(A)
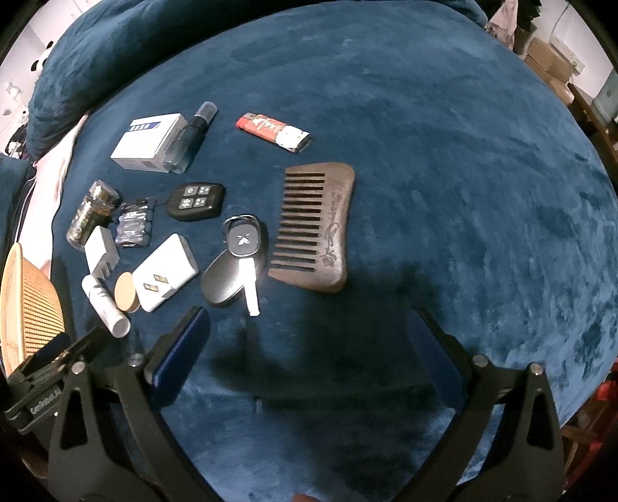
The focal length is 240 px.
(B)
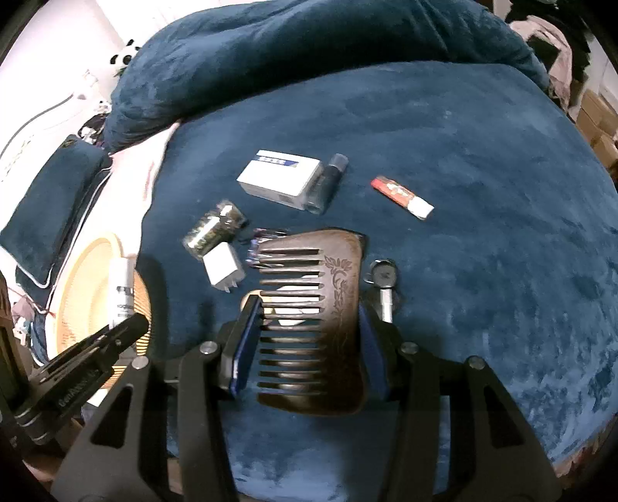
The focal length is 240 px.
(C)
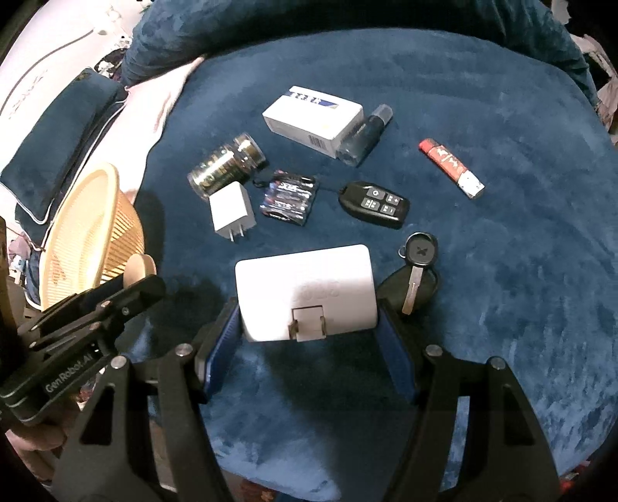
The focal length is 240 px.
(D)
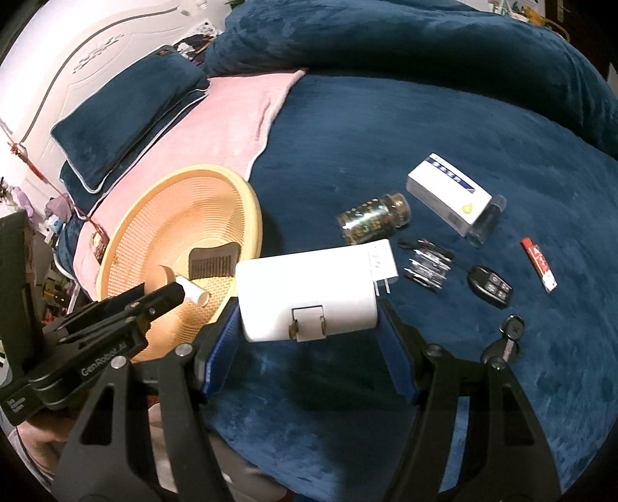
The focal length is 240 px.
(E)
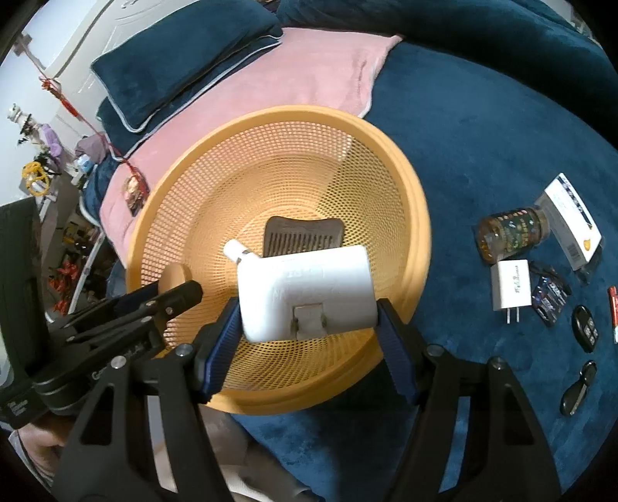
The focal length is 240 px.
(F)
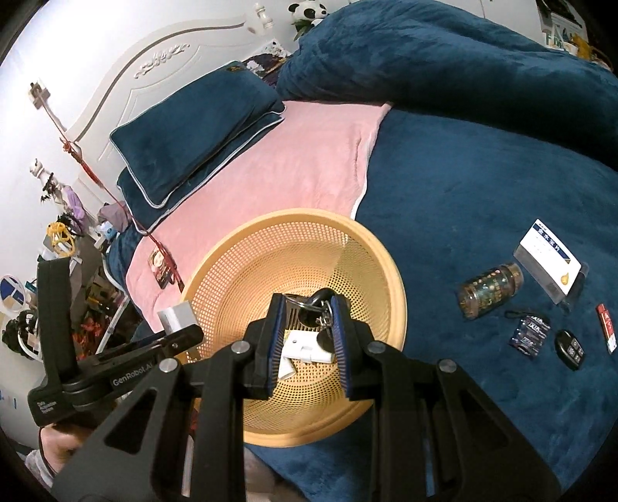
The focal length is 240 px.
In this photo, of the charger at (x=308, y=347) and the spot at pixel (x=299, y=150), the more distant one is the spot at pixel (x=299, y=150).
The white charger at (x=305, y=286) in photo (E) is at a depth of 10.5 cm.
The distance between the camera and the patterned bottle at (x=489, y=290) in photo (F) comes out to 20.3 cm.
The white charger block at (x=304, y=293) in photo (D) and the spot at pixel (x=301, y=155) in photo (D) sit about 34.9 cm from each other.
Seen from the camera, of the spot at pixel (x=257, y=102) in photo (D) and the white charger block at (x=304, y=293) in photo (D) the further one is the spot at pixel (x=257, y=102) in photo (D).
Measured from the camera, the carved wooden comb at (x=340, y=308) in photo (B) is 11.1 cm away.
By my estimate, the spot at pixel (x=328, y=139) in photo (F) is 58.5 cm from the camera.
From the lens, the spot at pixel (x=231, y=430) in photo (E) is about 20.5 cm away.
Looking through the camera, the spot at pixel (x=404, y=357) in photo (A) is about 13.0 cm away.
